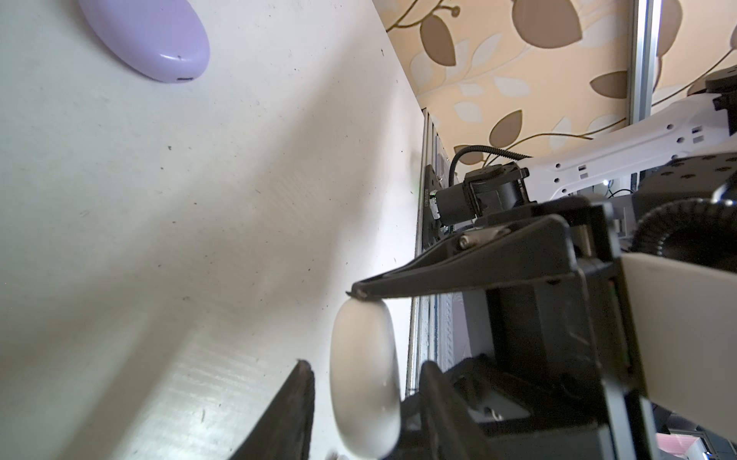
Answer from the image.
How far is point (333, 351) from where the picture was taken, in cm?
About 8.5cm.
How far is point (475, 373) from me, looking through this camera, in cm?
About 12.7cm.
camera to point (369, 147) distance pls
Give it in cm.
About 32.0cm.
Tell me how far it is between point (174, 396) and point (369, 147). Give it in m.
About 0.279m.
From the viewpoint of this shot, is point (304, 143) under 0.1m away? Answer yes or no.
No.
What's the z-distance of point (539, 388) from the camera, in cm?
About 11.1cm.
